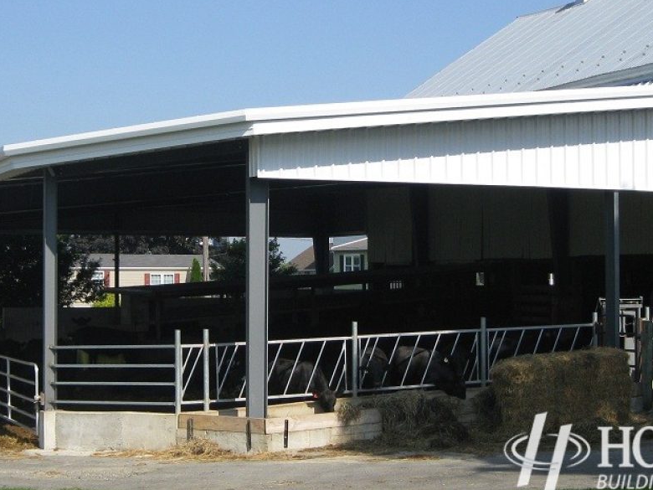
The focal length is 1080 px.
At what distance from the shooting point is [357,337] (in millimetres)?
13006

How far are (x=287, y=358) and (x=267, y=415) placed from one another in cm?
435

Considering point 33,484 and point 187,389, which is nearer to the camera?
point 33,484

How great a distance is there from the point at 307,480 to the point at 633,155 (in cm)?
613

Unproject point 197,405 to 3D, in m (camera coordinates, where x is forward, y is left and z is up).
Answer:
(14.22, 1.70, -2.12)

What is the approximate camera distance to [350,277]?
20.0 metres

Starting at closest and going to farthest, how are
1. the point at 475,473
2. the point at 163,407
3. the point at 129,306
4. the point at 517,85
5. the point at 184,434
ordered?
the point at 475,473 < the point at 184,434 < the point at 163,407 < the point at 129,306 < the point at 517,85

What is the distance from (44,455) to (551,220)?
35.0ft

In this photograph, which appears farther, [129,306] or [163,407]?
[129,306]

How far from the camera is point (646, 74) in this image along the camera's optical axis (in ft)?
72.0

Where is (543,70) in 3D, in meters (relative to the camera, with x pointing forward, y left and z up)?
(25.15, -5.06, 4.06)

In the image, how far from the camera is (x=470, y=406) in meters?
13.3

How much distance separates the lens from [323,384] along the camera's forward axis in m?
12.9

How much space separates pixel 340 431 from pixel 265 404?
3.36 ft

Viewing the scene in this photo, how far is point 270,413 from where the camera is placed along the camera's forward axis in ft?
41.0

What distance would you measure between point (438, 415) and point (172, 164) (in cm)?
455

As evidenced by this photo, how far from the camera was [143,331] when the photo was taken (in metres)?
18.4

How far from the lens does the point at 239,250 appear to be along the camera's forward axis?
48949 mm

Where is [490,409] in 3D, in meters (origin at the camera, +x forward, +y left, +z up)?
(13.20, -2.00, -2.00)

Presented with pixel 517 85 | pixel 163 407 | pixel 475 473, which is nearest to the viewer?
pixel 475 473

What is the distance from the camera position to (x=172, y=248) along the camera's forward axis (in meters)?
79.0

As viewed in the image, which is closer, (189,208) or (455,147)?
(455,147)

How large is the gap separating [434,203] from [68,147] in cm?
1196
